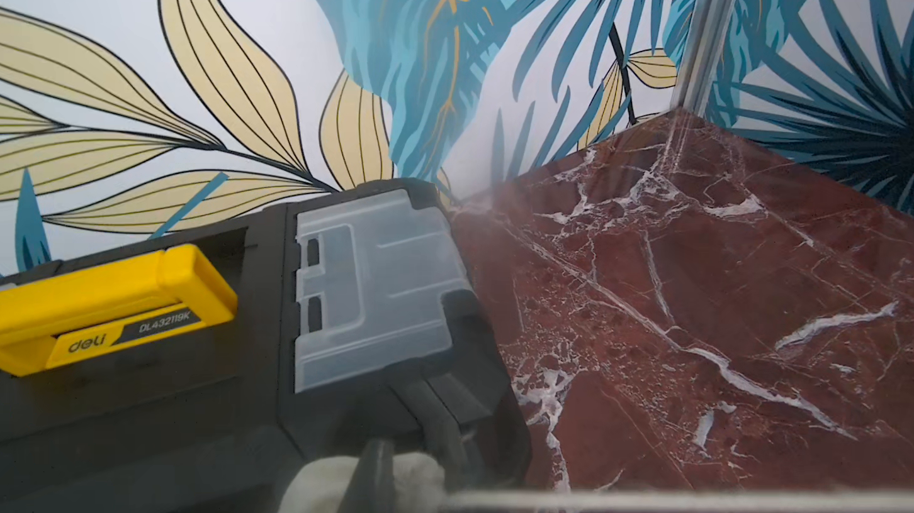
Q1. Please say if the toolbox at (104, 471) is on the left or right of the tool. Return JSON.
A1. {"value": "left"}

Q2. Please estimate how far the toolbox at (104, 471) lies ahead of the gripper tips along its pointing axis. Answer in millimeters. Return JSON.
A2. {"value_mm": 61}

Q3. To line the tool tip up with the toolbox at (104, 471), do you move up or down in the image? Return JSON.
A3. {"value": "down"}

